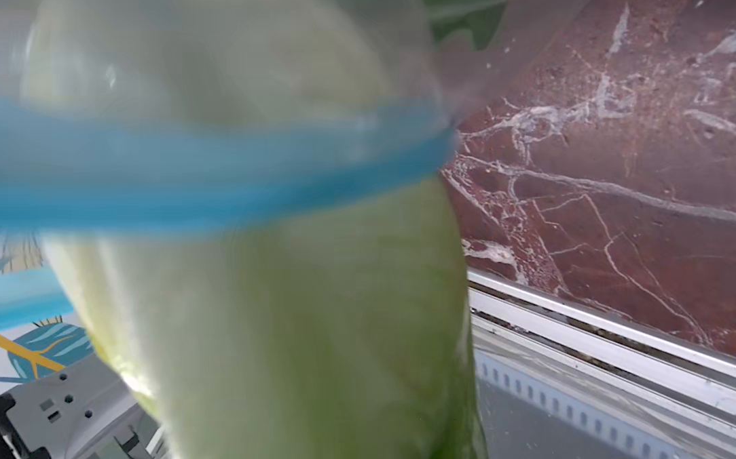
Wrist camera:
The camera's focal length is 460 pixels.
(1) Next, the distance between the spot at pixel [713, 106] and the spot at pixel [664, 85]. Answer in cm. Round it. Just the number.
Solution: 2
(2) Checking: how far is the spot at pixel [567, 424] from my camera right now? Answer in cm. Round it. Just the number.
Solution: 42
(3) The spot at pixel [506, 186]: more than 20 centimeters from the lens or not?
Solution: Yep
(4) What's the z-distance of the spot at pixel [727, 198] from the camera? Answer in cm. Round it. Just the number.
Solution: 25
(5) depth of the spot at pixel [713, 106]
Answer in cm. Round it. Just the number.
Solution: 23
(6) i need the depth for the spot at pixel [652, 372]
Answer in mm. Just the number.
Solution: 332
